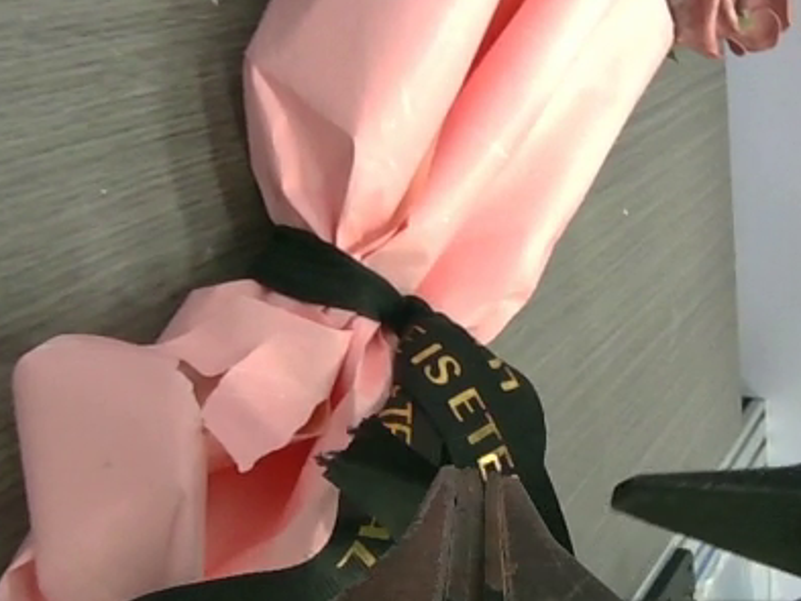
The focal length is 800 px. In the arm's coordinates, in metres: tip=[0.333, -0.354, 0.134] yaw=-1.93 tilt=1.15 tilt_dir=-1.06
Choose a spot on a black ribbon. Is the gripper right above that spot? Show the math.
Black ribbon: pixel (461, 406)
Going straight down, the gripper lands at: (267, 453)
Gap right in the picture ~ 0.046 m
Gap up in the picture ~ 0.008 m
Picture right, in the arm's axes = (cos(yaw), sin(yaw)) = (cos(-1.93), sin(-1.93)) = (-0.352, -0.936)
Picture up, in the arm's axes = (-sin(yaw), cos(yaw)) = (0.936, -0.352)
Move = gap right * picture right + gap up * picture up = 0.046 * (-0.352, -0.936) + 0.008 * (0.936, -0.352) = (-0.009, -0.046) m
Goal = tip + move = (0.333, -0.354) + (-0.009, -0.046) = (0.324, -0.400) m
Distance to move = sqrt((-0.009)**2 + (-0.046)**2) = 0.047 m
Lined up (within 0.02 m)? 0.047 >= 0.02, so no
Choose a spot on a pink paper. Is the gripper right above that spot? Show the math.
Pink paper: pixel (443, 90)
Going straight down, the gripper lands at: (267, 453)
Gap right in the picture ~ 0.055 m
Gap up in the picture ~ 0.091 m
Picture right, in the arm's axes = (cos(yaw), sin(yaw)) = (cos(-1.93), sin(-1.93)) = (-0.352, -0.936)
Picture up, in the arm's axes = (-sin(yaw), cos(yaw)) = (0.936, -0.352)
Move = gap right * picture right + gap up * picture up = 0.055 * (-0.352, -0.936) + 0.091 * (0.936, -0.352) = (0.066, -0.084) m
Goal = tip + move = (0.333, -0.354) + (0.066, -0.084) = (0.399, -0.438) m
Distance to move = sqrt(0.066**2 + (-0.084)**2) = 0.107 m
Lined up (within 0.02 m)? 0.107 >= 0.02, so no
